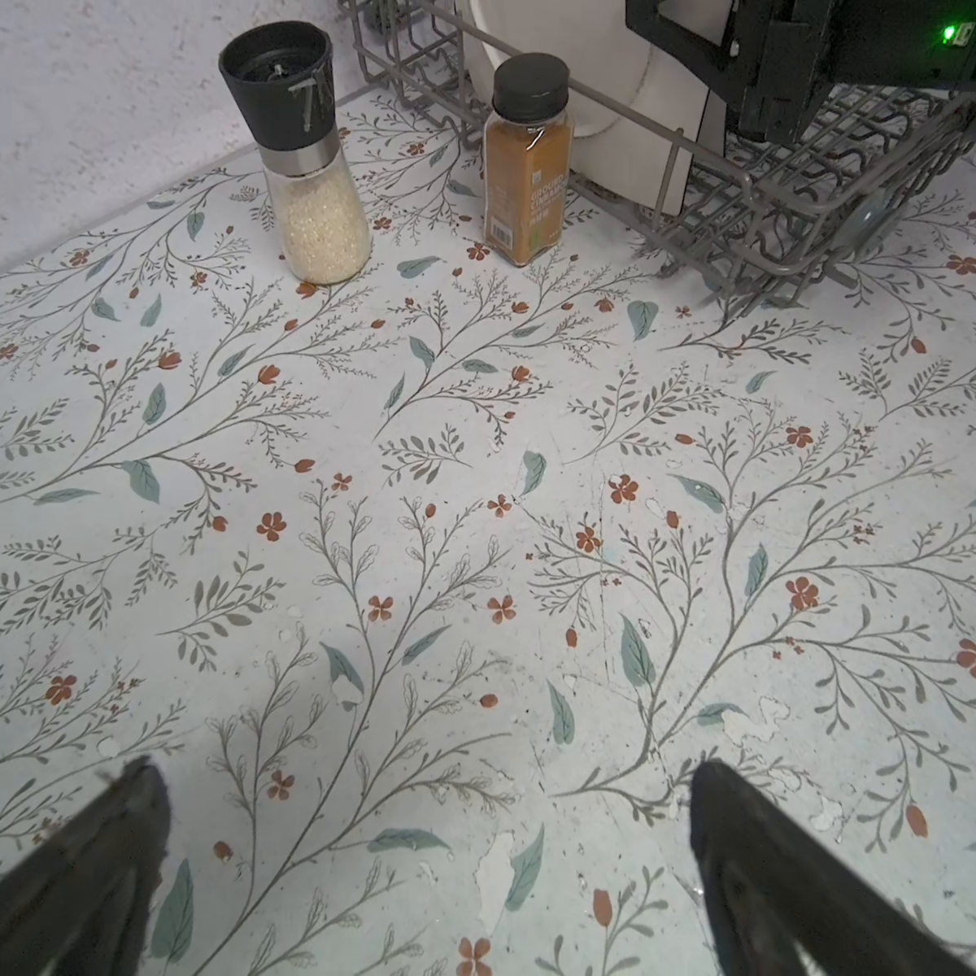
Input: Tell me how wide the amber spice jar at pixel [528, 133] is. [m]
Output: I'd put it at 0.052 m.
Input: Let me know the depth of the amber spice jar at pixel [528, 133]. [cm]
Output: Estimated at 31.4 cm.
